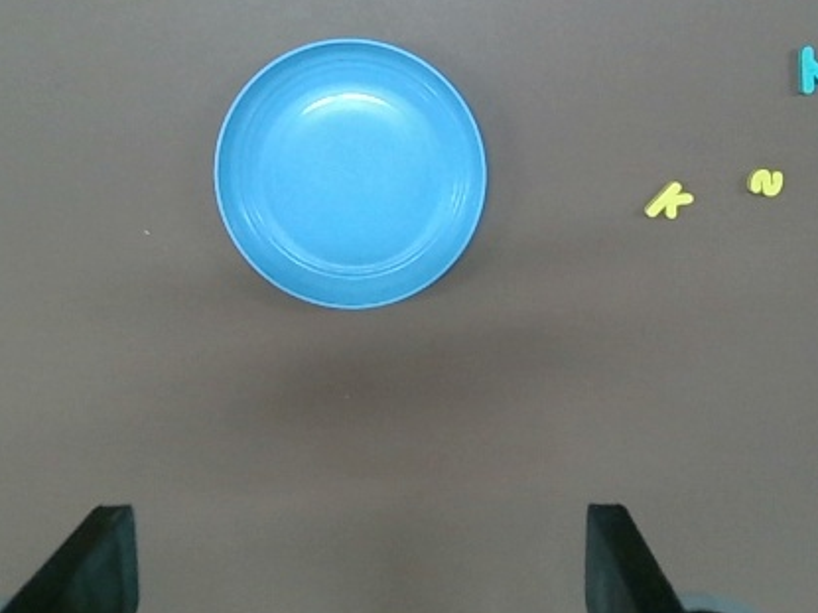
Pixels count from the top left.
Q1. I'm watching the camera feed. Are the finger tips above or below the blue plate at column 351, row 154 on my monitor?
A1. below

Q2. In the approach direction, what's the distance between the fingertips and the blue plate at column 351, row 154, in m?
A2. 0.415m

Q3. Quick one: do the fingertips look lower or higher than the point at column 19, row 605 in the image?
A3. higher

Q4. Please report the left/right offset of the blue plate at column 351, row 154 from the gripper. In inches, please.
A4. 1.4in to the left

